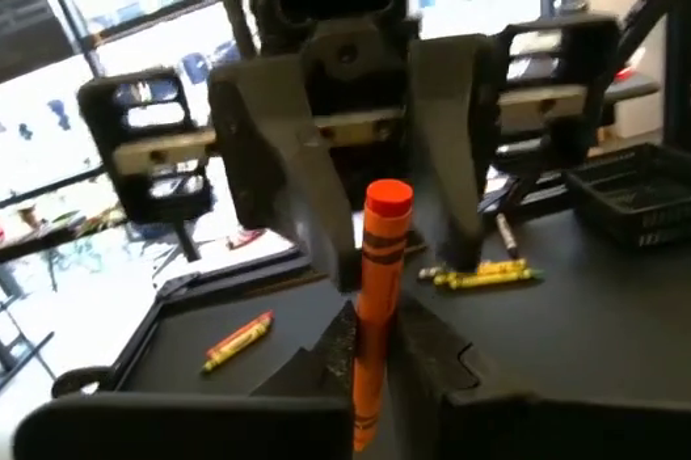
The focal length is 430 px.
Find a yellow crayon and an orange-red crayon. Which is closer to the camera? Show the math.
Yellow crayon: at (255, 333), depth ≈ 48.5 cm
Orange-red crayon: at (390, 191), depth ≈ 8.1 cm
Comparison: 8.1 < 48.5
Closer: orange-red crayon
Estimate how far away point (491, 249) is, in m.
0.504
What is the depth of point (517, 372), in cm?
33.4
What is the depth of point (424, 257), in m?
0.537
